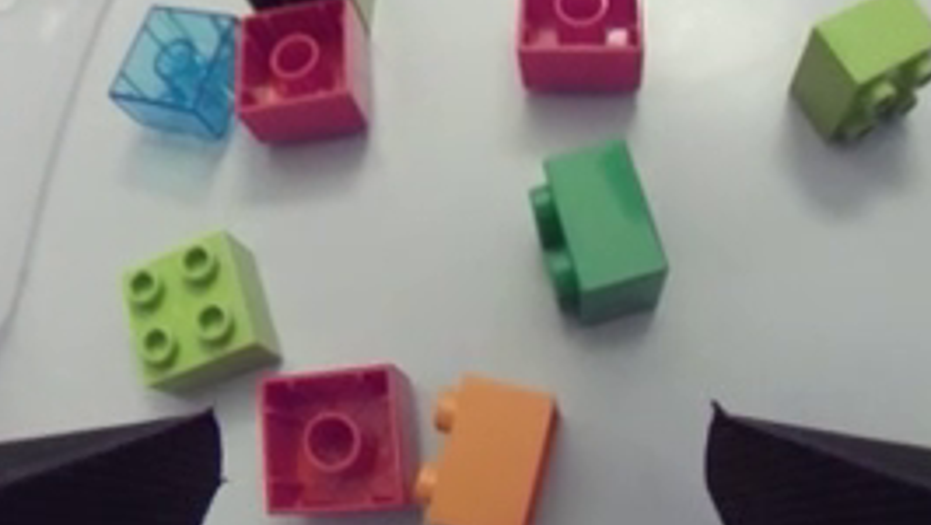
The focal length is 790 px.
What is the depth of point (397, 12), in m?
0.23
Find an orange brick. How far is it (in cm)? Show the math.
Pixel: (474, 484)
Endpoints: (446, 448), (541, 473)
Size in the image = sqrt((541 - 446)^2 + (473 - 448)^2) = 98 px
Actual size ≈ 2.0 cm
Distance from the camera = focal length * actual size / size in the image = 790 * 2.0 / 98 = 16.1 cm
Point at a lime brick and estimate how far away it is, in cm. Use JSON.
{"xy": [869, 47], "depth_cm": 17.0}
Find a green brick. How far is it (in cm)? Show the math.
Pixel: (194, 299)
Endpoints: (174, 249), (218, 379)
Size in the image = sqrt((218 - 174)^2 + (379 - 249)^2) = 137 px
Actual size ≈ 3.4 cm
Distance from the camera = focal length * actual size / size in the image = 790 * 3.4 / 137 = 19.6 cm
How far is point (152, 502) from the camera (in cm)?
8.2
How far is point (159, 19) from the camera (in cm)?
21.6
